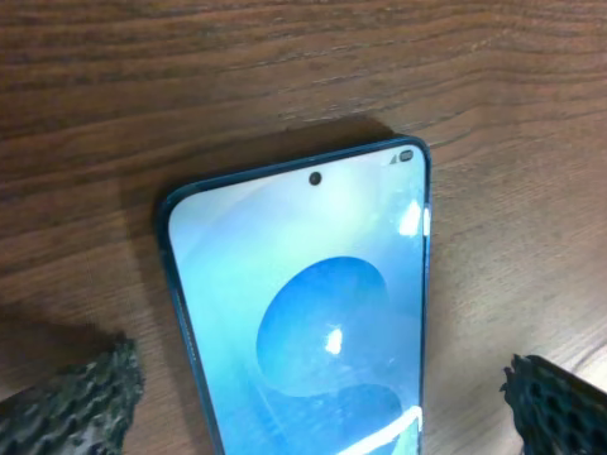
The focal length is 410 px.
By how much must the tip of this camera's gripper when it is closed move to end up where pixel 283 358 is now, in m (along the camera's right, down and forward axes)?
(-0.010, 0.002, 0.019)

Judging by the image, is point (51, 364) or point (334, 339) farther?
point (334, 339)

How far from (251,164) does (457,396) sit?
15.1 centimetres

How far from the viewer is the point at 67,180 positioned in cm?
8.4

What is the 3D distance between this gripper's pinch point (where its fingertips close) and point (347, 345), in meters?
0.030

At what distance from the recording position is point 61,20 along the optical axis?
7.6cm

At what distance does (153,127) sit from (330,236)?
0.050 m

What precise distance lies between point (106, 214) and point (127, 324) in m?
0.027

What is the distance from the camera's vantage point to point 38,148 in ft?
0.263

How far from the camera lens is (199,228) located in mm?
92

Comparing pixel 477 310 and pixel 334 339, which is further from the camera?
pixel 477 310

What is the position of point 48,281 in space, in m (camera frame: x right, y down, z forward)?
(-0.053, 0.011, 0.088)

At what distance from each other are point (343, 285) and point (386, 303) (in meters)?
0.020

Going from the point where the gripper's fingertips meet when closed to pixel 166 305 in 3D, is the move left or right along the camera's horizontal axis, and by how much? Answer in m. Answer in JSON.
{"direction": "left", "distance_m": 0.039}

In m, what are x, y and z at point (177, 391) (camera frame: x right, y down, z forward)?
(-0.033, 0.044, 0.111)

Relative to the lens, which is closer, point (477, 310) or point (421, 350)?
point (421, 350)

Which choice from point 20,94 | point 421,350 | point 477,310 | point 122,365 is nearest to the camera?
point 20,94

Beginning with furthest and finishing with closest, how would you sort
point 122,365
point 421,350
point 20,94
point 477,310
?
point 477,310, point 421,350, point 122,365, point 20,94

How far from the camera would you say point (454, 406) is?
0.186 m

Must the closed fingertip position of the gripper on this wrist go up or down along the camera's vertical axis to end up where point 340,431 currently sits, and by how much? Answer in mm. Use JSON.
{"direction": "down", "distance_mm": 34}

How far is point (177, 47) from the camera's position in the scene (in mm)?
86

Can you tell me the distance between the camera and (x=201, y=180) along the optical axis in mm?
96

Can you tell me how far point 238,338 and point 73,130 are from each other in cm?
5.9

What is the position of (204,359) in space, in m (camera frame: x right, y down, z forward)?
(-0.024, 0.033, 0.103)

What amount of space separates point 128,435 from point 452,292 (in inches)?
4.67

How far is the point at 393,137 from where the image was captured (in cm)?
12.1

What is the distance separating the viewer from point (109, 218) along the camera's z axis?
0.090 m
